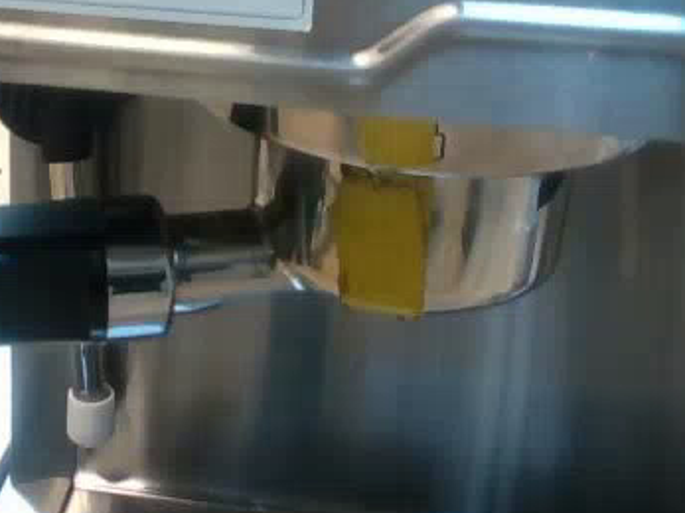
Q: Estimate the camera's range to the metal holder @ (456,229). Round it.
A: It's 22 centimeters away.
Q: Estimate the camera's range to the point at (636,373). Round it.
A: It's 31 centimeters away.
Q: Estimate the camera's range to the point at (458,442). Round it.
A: It's 33 centimeters away.
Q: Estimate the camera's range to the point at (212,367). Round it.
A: It's 33 centimeters away.
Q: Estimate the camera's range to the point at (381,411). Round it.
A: It's 33 centimeters away.
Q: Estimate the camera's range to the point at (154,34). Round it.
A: It's 16 centimeters away.
